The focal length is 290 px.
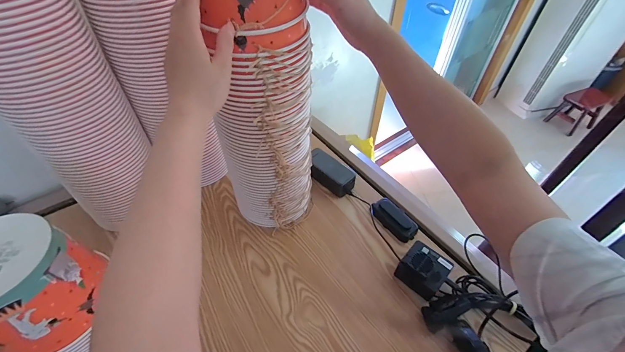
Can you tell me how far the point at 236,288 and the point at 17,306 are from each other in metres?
0.292

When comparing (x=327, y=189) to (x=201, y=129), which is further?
(x=327, y=189)

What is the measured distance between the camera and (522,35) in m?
2.196

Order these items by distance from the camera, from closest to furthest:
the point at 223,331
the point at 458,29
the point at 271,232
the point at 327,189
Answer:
the point at 223,331, the point at 271,232, the point at 327,189, the point at 458,29

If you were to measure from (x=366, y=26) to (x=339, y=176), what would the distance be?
0.360 meters

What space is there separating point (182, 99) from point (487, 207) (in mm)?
350

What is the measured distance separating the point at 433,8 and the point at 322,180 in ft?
6.139

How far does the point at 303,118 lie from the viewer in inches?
18.52

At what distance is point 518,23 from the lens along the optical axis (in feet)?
6.917

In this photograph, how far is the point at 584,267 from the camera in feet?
0.767

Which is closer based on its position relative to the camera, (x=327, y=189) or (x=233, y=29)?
(x=233, y=29)

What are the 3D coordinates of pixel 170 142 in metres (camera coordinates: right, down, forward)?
(-0.125, -0.029, 0.256)

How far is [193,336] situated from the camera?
23.0 centimetres

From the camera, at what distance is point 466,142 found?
34.6 centimetres

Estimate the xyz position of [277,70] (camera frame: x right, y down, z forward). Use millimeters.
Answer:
(-44, -134, 370)

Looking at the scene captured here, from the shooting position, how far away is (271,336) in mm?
487

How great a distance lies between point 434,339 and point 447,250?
7.13 inches

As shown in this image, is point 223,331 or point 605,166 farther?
point 605,166

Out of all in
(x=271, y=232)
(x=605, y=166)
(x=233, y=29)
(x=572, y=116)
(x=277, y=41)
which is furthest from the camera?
(x=572, y=116)

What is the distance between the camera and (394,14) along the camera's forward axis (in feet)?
3.645

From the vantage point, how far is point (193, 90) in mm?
278

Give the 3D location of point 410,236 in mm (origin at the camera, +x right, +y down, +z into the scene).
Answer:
(205, 125, 605)

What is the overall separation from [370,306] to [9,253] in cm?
52.2
